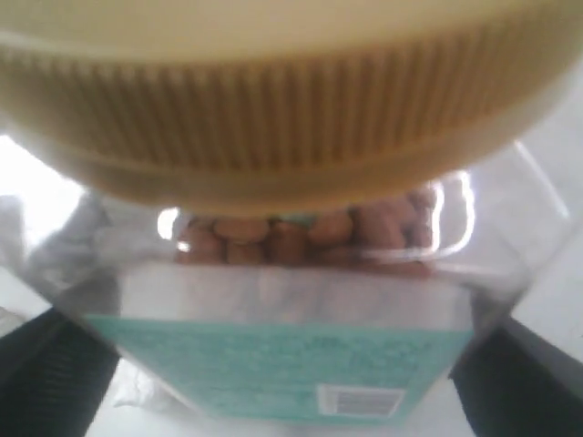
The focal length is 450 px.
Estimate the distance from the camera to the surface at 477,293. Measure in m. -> 0.184 metres.
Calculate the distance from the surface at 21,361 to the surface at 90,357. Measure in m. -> 0.026 metres.
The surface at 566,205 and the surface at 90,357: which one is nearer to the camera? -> The surface at 90,357.
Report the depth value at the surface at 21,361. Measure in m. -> 0.076 metres.
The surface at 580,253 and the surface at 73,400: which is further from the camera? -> The surface at 580,253.
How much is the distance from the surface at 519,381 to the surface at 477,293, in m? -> 0.100 metres.
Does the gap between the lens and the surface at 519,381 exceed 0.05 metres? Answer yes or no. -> Yes.
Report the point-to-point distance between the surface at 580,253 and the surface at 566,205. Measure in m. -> 0.024 metres.
